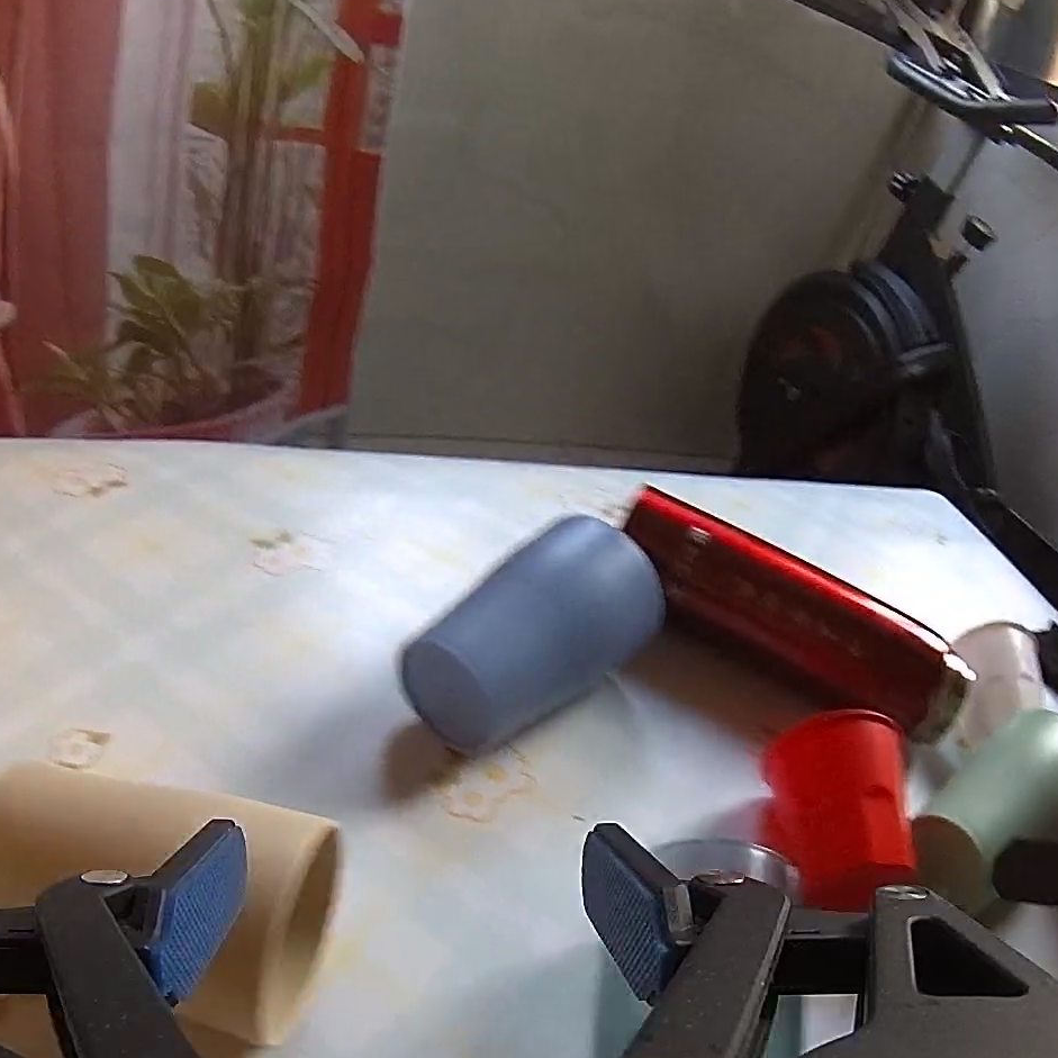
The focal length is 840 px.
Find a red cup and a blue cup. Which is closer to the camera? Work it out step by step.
Red cup: pixel (834, 775), depth ≈ 29.8 cm
Blue cup: pixel (572, 603), depth ≈ 33.4 cm
Comparison: 29.8 < 33.4
Closer: red cup
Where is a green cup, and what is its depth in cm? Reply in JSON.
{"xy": [1029, 780], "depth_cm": 29.2}
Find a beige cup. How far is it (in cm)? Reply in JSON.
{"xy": [47, 825], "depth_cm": 22.1}
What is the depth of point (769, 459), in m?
1.414
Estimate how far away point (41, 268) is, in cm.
74.6
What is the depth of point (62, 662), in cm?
34.4
